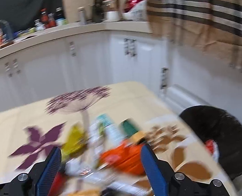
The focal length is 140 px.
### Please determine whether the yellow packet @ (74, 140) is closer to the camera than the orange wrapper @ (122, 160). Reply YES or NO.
NO

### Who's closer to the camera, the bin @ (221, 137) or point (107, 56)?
The bin @ (221, 137)

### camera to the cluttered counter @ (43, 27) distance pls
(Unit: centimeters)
121.7 cm

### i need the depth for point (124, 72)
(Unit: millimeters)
1076 mm

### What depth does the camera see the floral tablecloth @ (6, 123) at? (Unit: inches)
10.5 in

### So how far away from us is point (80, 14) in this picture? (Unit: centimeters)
126.9 cm

